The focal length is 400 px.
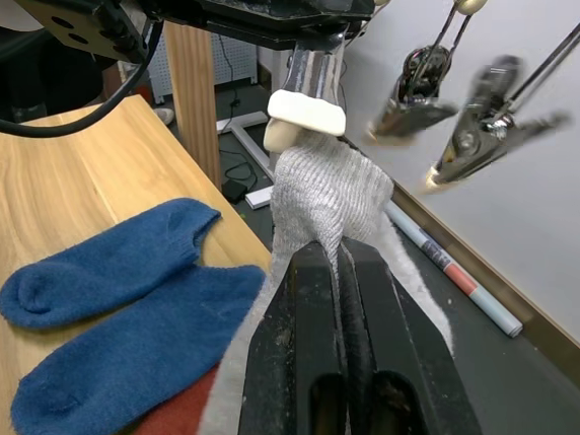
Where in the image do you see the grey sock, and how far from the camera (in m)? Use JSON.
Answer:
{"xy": [321, 196], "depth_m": 0.107}

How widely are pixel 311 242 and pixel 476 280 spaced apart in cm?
128.7

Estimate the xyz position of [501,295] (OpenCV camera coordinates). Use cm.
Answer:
(62.4, 23.0, 116.2)

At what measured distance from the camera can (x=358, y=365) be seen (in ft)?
0.215

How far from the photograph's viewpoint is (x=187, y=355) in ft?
0.908

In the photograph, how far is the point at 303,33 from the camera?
11.9cm

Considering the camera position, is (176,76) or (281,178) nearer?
(281,178)

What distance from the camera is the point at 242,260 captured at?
14.11 inches

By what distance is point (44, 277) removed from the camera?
0.302 m

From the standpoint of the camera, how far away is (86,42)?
13.4 cm

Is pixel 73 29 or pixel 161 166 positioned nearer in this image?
pixel 73 29

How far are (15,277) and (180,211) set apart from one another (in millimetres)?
139

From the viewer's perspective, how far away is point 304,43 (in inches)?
4.66

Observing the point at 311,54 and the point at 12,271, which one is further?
the point at 12,271

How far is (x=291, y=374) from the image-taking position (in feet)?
0.199

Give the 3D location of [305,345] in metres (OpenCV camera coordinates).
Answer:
(0.002, 0.020, 0.062)

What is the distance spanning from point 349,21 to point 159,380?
236 millimetres

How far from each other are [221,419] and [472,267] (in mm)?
1269

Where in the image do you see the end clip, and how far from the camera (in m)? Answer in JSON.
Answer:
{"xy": [308, 93], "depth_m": 0.115}
